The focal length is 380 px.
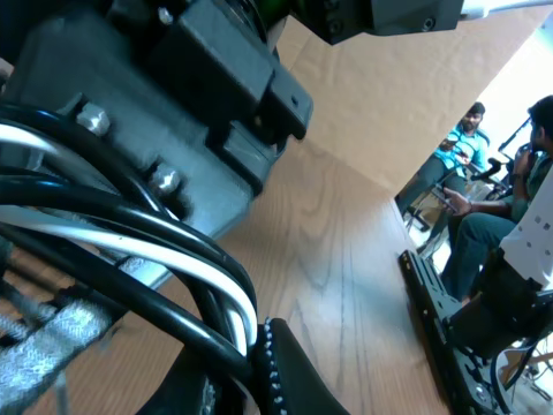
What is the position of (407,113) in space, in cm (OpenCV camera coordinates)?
(31.3, -22.7, 93.4)

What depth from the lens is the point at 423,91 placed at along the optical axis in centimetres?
90.7

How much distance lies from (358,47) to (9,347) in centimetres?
91.6

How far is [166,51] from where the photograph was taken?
3.39 inches

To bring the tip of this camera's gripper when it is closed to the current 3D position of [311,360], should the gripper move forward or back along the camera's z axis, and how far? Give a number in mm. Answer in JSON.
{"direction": "forward", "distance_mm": 263}

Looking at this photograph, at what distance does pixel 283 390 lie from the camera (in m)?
0.062

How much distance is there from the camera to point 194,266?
77mm

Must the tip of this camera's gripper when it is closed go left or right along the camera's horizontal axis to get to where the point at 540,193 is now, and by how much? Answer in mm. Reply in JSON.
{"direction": "right", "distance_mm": 256}

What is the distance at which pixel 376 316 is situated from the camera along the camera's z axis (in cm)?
48.7

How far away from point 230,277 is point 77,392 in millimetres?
198

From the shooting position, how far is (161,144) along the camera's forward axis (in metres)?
0.091

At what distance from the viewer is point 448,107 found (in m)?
0.926

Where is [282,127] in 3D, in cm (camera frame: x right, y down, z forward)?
(0.1, -2.2, 10.4)

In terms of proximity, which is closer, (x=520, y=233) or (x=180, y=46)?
(x=180, y=46)

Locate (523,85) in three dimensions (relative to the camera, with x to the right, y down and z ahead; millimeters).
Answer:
(1861, -922, 2986)

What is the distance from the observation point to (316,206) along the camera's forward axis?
0.660 m

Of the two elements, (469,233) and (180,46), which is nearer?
(180,46)

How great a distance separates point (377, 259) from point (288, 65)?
0.510 metres

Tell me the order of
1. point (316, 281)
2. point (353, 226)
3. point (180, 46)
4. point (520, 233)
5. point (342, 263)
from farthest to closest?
point (353, 226) → point (342, 263) → point (316, 281) → point (520, 233) → point (180, 46)

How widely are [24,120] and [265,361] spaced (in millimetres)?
68

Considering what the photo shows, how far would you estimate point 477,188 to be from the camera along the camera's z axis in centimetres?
251.5

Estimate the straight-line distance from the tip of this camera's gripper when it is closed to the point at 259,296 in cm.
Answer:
29.7

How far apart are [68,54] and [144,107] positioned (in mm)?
20

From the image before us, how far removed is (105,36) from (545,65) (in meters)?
3.608

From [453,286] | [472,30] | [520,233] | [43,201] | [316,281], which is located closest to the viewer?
[43,201]

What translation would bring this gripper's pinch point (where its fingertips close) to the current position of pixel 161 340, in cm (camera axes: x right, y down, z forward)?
(-7.8, 6.8, 18.4)
